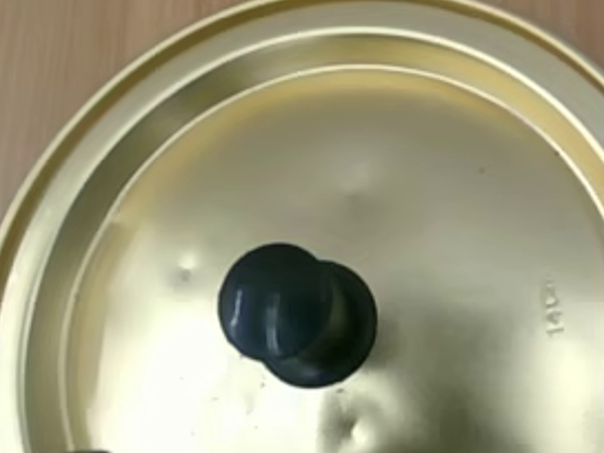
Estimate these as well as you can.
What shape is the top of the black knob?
The top of the black knob is round.
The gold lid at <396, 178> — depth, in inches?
7.7
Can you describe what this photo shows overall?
A shiny gold-coloured metal lid with a black knob fills most of the view, seen from above. It has raised rings near its rim and a few dents. A brownish, wood-like surface shows at the upper corners.
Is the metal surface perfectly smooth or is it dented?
It is dented in a few places.
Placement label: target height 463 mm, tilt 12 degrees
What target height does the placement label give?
The label gives a target height of 463 mm.
